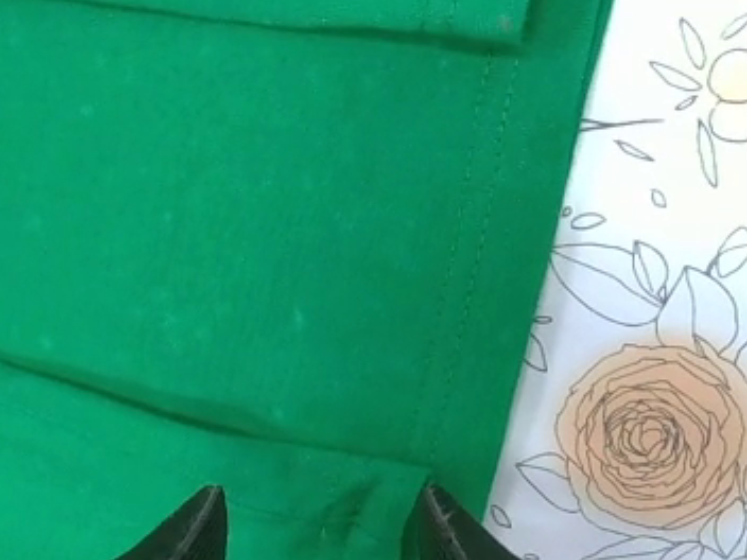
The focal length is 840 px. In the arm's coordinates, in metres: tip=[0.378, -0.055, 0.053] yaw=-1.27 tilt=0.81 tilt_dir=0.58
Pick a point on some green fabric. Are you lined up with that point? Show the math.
Green fabric: at (75, 204)
Where the gripper would land if it went straight down: (371, 467)
Error right in the picture: about -0.073 m
Error up in the picture: about 0.060 m
Picture right, in the arm's axes = (cos(yaw), sin(yaw)) = (cos(-1.27), sin(-1.27)) = (0.296, -0.955)
Picture up, in the arm's axes = (-sin(yaw), cos(yaw)) = (0.955, 0.296)
Move = error right * picture right + error up * picture up = -0.073 * (0.296, -0.955) + 0.060 * (0.955, 0.296) = (0.036, 0.087) m
Goal = tip + move = (0.378, -0.055) + (0.036, 0.087) = (0.414, 0.032) m
Length of the move = sqrt(0.036^2 + 0.087^2) = 0.094 m
Lined up (within 0.02 m)? 0.094 >= 0.02, so no
